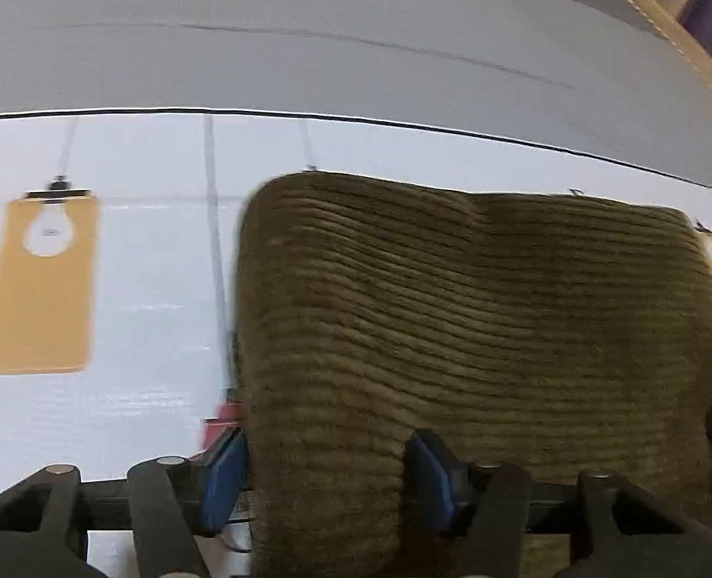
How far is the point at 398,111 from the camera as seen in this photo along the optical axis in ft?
1.305

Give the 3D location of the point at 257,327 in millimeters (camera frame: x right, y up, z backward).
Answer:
(-33, -13, -168)

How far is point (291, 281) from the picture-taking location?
0.176m

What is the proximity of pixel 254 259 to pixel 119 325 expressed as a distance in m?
0.099

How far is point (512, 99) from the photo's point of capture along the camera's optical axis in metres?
0.473

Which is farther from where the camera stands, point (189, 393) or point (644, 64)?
point (644, 64)

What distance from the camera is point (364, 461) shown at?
0.495ft

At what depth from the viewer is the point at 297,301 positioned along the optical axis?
0.172 m

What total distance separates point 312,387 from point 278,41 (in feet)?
1.177

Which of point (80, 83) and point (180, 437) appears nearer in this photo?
point (180, 437)

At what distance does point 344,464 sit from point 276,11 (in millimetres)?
439

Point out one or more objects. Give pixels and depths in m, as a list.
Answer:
- white printed mat (40,407): 0.200 m
- grey bed sheet (279,33): 0.415 m

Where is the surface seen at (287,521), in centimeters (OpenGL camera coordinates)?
(-2.0, -6.8, -13.7)

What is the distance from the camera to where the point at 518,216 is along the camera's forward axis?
0.817 feet

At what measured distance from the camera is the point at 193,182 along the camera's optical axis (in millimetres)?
296

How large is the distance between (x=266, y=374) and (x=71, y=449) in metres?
0.117

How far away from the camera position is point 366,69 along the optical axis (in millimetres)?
420

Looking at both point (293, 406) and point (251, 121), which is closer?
point (293, 406)
